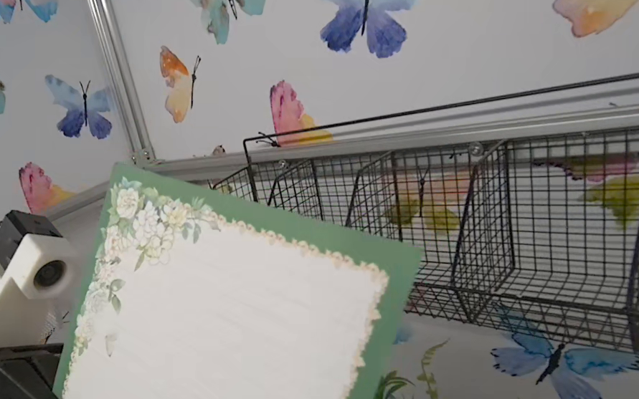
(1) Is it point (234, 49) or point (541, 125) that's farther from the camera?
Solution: Point (234, 49) is deeper.
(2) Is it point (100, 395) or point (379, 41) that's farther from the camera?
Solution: Point (379, 41) is deeper.
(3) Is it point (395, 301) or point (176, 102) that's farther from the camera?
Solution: Point (176, 102) is deeper.
